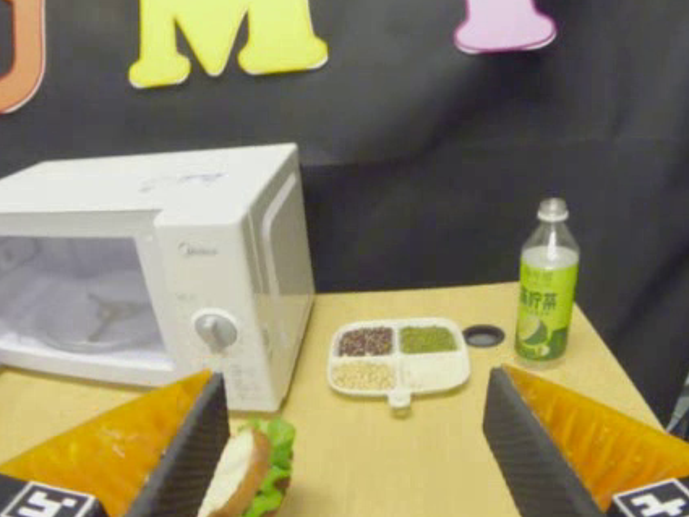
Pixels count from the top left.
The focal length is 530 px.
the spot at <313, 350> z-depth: 66 centimetres
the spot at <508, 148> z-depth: 79 centimetres
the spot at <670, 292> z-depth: 84 centimetres
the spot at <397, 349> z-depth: 63 centimetres
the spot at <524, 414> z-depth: 12 centimetres
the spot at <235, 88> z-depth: 80 centimetres
